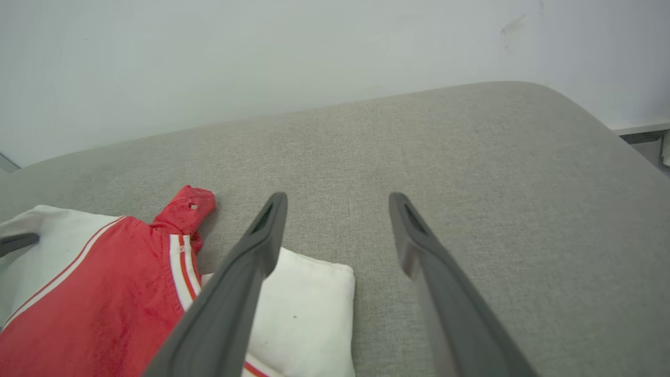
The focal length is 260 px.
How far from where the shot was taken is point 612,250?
188mm

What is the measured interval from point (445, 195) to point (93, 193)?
46.0 cm

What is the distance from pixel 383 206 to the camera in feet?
0.815

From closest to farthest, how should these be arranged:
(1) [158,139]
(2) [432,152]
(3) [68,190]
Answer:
(2) [432,152] → (3) [68,190] → (1) [158,139]

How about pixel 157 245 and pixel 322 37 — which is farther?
pixel 322 37

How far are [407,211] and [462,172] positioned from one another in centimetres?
19.9

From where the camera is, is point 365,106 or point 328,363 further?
point 365,106

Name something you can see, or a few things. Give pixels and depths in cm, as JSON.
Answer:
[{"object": "pale wall", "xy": [261, 52], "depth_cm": 52.6}]

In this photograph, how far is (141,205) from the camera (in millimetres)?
309

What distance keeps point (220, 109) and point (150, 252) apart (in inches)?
19.24

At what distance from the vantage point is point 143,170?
1.205 feet

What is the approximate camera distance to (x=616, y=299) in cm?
16.4

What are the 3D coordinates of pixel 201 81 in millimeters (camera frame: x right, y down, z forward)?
(-297, -232, 565)

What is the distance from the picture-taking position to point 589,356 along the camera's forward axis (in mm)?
148

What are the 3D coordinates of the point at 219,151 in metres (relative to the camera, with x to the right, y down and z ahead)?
(-0.167, -0.049, 0.369)

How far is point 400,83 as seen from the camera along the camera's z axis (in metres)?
0.575

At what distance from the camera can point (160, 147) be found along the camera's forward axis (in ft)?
1.379

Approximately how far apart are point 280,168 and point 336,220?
0.110 meters
